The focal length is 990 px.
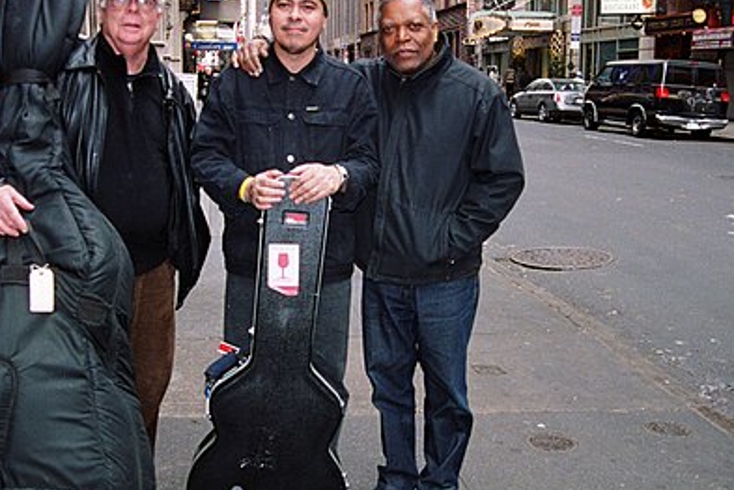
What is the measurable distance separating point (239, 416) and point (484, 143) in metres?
1.30

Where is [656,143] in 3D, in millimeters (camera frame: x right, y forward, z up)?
(6817, 23685, 2401)

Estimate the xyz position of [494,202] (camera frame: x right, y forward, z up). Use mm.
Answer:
(456, 3594, 151)

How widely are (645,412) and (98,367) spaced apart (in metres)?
3.10

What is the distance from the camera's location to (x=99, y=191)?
3266 millimetres

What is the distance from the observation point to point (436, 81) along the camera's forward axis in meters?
3.60

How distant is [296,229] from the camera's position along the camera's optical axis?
318 centimetres

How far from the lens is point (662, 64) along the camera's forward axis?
25.1 metres

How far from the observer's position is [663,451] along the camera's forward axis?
4.51 metres

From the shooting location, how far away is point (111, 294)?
293cm

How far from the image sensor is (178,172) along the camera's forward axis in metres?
3.41

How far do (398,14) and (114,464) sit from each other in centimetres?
182

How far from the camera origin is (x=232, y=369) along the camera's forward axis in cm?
323

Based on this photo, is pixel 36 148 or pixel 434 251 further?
pixel 434 251

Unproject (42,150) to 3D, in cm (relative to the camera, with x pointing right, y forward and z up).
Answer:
(-98, 298, 29)

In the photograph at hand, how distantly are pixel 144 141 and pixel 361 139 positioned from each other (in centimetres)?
74

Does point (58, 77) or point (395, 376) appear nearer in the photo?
point (58, 77)

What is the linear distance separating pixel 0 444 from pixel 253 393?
82 centimetres

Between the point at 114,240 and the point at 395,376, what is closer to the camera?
the point at 114,240

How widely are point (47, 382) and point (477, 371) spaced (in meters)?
3.39

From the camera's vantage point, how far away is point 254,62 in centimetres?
338
